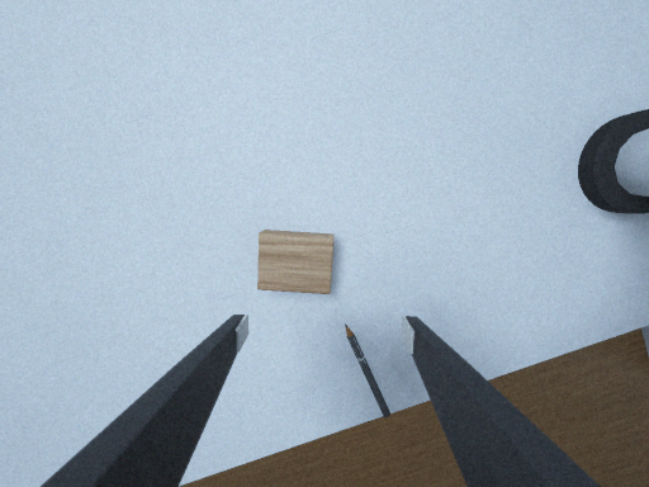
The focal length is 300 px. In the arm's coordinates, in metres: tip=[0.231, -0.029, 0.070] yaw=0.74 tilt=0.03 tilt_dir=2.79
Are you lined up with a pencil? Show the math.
Pencil: at (368, 372)
Spot straight below the gripper: (326, 269)
Offset right in the picture ≈ 0.045 m
Offset up in the picture ≈ -0.114 m
Picture right, in the arm's axes = (cos(yaw), sin(yaw)) = (cos(0.74), sin(0.74)) = (0.738, 0.674)
Picture up, in the arm's axes = (-sin(yaw), cos(yaw)) = (-0.674, 0.738)
Move = offset right × picture right + offset up × picture up = 0.045 × (0.738, 0.674) + (-0.114) × (-0.674, 0.738) = (0.110, -0.054) m
Goal = tip + move = (0.231, -0.029) + (0.110, -0.054) = (0.341, -0.083) m
Length of the move = √(0.110² + (-0.054)²) = 0.123 m
Lined up (within 0.02 m)? 0.123 ≥ 0.02, so no
